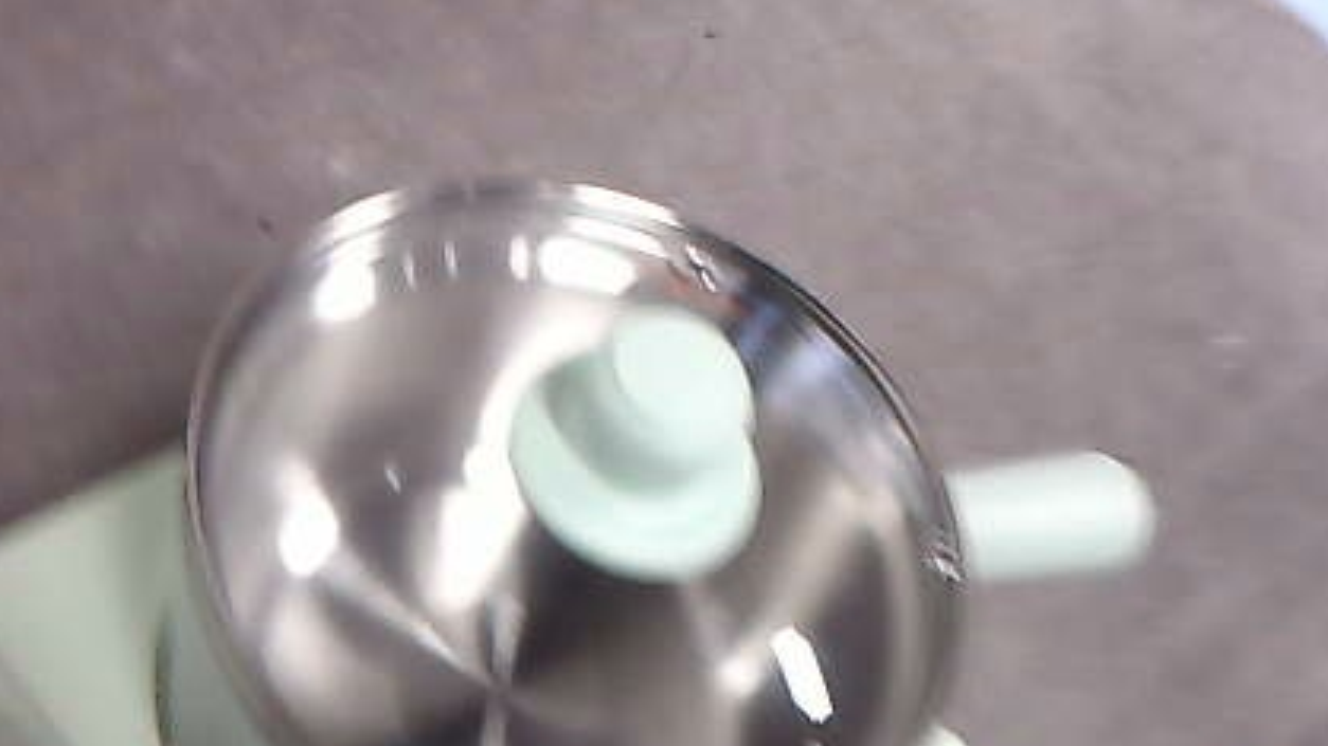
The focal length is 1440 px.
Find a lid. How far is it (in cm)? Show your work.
Pixel: (579, 541)
Edges: (202, 375), (931, 699)
Size in the image = √((931 - 202)² + (699 - 375)²) = 798 px
Physical size ≈ 15.3 cm
Distance = focal length × physical size / size in the image = 1440 × 15.3 / 798 = 27.6 cm
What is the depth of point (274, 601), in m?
0.25
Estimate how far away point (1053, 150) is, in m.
0.65
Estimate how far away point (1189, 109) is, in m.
0.71
